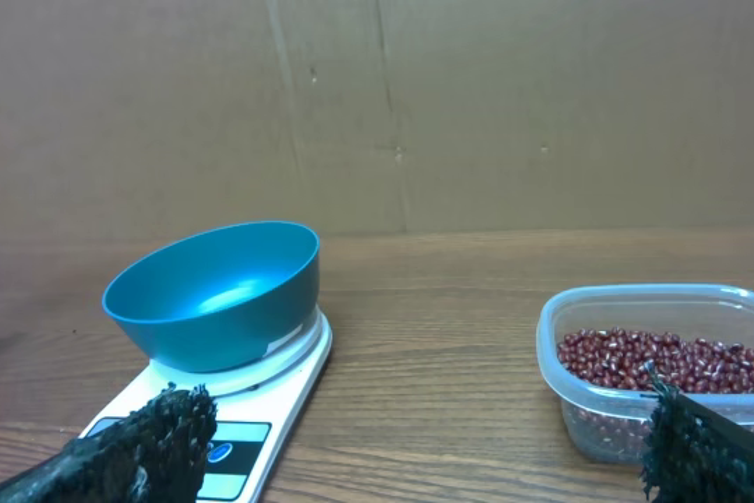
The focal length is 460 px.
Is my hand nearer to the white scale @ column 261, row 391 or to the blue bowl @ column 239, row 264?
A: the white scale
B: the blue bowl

A

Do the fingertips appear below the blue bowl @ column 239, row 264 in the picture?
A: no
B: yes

B

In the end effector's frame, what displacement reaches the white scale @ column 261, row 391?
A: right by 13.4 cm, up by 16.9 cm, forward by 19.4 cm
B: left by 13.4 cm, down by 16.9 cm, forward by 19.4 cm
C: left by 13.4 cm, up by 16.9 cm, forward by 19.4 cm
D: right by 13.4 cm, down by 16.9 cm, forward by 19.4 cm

B

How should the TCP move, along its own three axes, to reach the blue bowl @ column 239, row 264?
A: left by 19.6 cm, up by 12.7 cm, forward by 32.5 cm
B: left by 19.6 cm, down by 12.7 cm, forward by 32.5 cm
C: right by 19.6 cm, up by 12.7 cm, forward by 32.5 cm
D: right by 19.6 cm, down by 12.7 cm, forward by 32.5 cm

B

